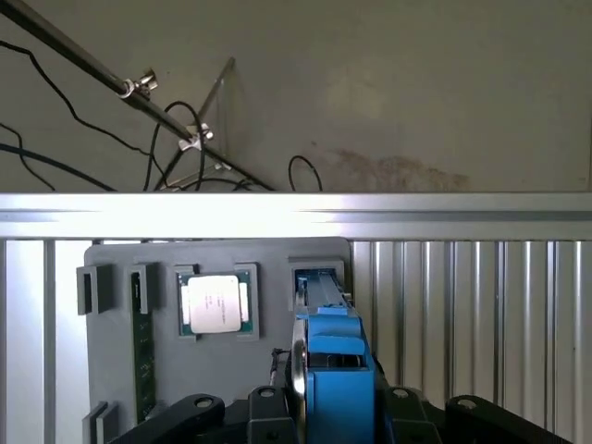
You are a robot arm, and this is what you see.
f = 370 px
1. distance from camera to the small square chip at pixel <215, 303>, in centimeters?
About 26.7 cm.
2. Estimate, in the real 3D scene, the distance from the small square chip at pixel <215, 303> to the spot at pixel <19, 272>. Give it in centimeters.
Roughly 16.6 cm in a straight line.
3. Is the spot at pixel <515, 28> nearer to the point the photo was taken from than the spot at pixel <162, 311>? Return a boolean.
false
4. quick check: the spot at pixel <19, 272> or the spot at pixel <458, 35> closer to cam?
The spot at pixel <19, 272>, by the look of it.
